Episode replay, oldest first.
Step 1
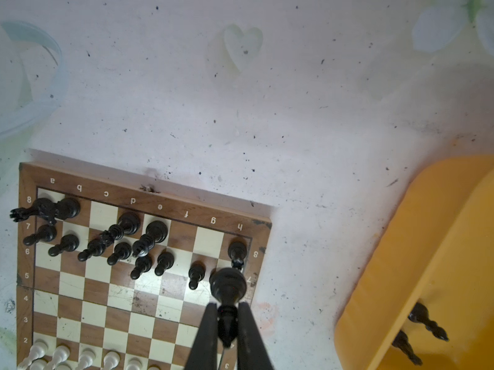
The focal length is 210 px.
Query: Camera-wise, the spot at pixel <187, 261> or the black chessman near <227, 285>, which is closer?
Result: The black chessman near <227, 285>.
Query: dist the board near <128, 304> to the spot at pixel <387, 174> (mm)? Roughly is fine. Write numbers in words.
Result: Two hundred eighty-one millimetres.
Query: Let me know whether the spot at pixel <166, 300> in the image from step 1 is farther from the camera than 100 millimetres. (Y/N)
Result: Y.
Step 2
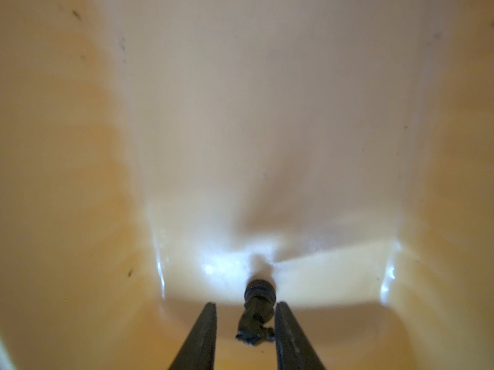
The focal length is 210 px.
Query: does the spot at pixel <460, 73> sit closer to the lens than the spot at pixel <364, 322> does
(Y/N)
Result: Y.
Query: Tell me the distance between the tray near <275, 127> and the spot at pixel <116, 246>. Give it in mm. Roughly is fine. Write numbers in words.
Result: Ninety-three millimetres.
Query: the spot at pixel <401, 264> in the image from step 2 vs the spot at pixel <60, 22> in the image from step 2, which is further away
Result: The spot at pixel <401, 264> in the image from step 2.
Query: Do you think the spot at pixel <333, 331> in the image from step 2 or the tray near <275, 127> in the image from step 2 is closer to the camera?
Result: The tray near <275, 127> in the image from step 2.
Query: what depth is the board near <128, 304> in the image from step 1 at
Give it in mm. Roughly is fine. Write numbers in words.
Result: One hundred ninety-seven millimetres.
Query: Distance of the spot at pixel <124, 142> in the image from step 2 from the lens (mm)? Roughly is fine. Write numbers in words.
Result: One hundred one millimetres.
